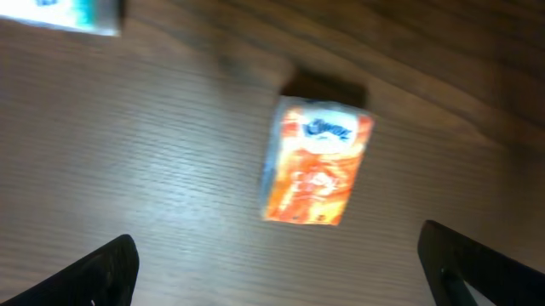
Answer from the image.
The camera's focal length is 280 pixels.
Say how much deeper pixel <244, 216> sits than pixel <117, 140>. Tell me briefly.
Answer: Looks like 2.9 centimetres.
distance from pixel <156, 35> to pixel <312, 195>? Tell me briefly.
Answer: Somewhere around 12.6 centimetres.
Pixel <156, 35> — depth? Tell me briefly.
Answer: Looks like 15.0 centimetres.
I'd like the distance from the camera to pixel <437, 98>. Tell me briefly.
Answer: 17.9 centimetres, roughly.
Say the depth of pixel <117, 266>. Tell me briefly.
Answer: It's roughly 8.4 centimetres from the lens.
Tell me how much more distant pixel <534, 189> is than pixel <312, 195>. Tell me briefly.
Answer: It's 5.0 centimetres deeper.
